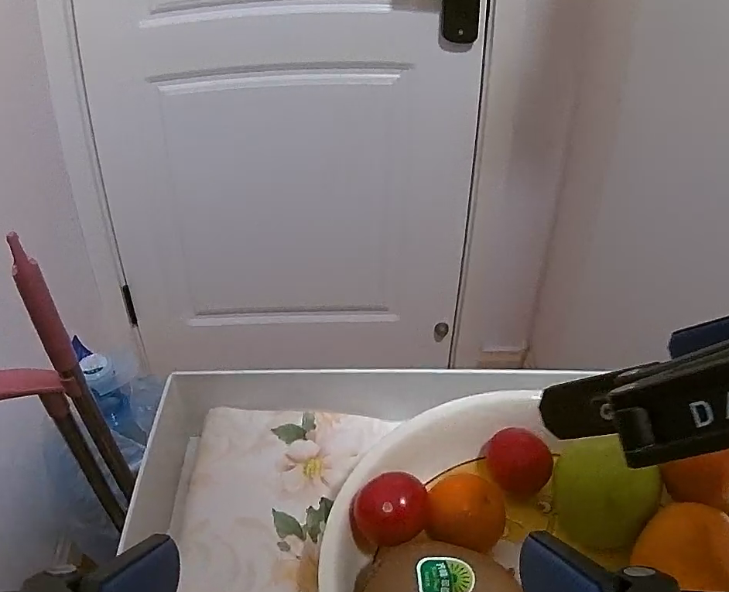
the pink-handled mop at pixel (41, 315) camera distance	0.355 metres.
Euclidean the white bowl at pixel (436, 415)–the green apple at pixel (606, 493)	0.087 metres.
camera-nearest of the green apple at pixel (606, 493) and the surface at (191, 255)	The green apple at pixel (606, 493).
